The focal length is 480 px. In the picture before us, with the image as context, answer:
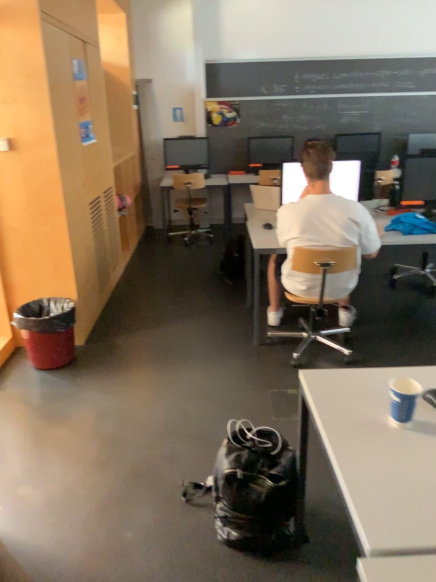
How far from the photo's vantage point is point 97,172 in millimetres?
4051

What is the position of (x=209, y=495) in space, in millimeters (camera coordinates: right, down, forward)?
(-34, 876, 2010)

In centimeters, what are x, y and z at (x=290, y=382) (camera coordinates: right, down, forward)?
(44, 59, 292)

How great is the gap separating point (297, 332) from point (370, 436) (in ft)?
6.94

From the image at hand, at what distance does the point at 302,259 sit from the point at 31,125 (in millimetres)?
1845

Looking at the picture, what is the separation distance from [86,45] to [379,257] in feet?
9.64

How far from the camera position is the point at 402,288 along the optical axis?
4121 mm

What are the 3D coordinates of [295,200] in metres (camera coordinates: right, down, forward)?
(0.48, -0.51, 2.94)

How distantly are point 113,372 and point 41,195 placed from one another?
123 centimetres

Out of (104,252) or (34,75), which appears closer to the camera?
(34,75)

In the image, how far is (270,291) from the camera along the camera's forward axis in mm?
3609

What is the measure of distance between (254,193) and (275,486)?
274 cm

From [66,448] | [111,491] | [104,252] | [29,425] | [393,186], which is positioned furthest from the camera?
[104,252]

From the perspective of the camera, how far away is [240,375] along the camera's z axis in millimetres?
2977

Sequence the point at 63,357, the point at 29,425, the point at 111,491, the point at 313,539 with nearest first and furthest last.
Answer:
the point at 313,539 < the point at 111,491 < the point at 29,425 < the point at 63,357

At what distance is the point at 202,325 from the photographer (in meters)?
3.67

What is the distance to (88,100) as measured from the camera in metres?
3.74

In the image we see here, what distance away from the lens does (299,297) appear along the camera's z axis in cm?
299

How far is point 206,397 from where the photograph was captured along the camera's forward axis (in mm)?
2750

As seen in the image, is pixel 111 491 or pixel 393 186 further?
pixel 393 186

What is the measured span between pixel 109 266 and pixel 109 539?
9.42 feet

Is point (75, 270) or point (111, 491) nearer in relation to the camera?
point (111, 491)

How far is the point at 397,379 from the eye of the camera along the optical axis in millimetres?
1406
